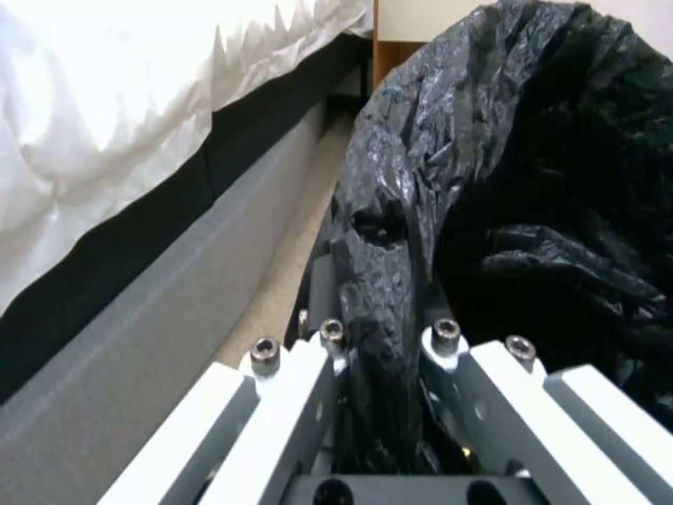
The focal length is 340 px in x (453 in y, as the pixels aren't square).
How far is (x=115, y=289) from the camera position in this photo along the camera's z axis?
1.407ft

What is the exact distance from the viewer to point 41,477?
0.364 metres

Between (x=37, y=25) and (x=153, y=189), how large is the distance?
0.611 ft

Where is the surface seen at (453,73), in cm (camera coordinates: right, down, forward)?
(4.3, -4.9, 12.5)

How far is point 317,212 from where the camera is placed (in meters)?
0.931

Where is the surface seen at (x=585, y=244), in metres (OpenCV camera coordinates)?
(0.137, -0.003, 0.186)

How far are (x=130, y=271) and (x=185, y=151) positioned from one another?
0.137m

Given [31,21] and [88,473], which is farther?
[88,473]

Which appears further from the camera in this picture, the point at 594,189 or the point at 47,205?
the point at 47,205

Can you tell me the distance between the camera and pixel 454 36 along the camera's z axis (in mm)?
130

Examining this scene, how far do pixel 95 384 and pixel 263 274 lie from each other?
374 millimetres

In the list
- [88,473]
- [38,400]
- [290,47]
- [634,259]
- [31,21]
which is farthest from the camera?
[290,47]

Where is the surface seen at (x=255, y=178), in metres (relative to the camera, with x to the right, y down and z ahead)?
(-0.160, -0.109, 0.687)

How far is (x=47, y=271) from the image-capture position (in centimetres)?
34.4

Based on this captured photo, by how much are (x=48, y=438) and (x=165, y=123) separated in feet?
0.946

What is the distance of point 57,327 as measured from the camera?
0.368m

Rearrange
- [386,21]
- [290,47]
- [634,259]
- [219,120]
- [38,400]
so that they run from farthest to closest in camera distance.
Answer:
[386,21] > [290,47] > [219,120] > [38,400] > [634,259]

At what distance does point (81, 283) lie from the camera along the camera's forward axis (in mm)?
383

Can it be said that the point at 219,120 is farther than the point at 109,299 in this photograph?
Yes

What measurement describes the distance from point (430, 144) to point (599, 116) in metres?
0.101

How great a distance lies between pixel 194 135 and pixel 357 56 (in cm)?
84.7

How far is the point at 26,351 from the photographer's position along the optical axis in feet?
1.124

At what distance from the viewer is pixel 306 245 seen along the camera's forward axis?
0.837 m
